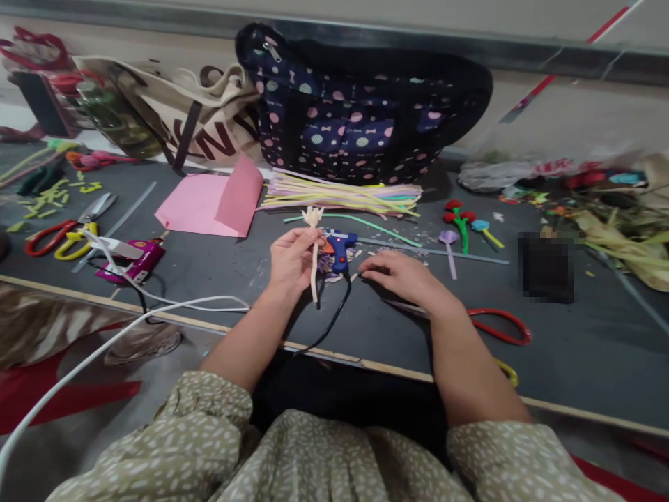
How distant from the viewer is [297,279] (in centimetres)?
30.1

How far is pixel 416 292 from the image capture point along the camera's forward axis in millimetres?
302

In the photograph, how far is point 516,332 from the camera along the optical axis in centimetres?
38.1

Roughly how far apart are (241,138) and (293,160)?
132 mm

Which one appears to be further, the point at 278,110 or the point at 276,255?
the point at 278,110

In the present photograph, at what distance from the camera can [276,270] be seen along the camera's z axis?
294 mm

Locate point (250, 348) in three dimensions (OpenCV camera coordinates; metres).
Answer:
(-0.113, 0.174, 0.286)

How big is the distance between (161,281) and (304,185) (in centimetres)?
35.9

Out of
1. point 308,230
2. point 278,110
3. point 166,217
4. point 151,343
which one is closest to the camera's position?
point 308,230

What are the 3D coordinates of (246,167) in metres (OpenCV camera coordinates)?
(-0.173, -0.217, 0.419)

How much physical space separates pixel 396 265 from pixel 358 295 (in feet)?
0.350

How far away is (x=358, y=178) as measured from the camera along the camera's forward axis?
49.4cm

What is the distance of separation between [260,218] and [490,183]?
1.672 ft

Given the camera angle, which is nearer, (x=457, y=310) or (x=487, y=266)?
(x=457, y=310)

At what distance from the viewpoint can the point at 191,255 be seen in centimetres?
39.7

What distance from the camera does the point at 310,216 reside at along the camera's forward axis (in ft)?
0.916

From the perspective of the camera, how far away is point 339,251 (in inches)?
15.79

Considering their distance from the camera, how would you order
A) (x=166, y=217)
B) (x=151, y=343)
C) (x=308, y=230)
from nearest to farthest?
(x=308, y=230) → (x=166, y=217) → (x=151, y=343)

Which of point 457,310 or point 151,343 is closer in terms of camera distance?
point 457,310

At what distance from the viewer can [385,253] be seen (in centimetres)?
36.3

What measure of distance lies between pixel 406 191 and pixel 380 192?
5.2 cm

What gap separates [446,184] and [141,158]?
0.755 m

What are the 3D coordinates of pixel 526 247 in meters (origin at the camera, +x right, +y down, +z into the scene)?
(0.355, -0.009, 0.444)
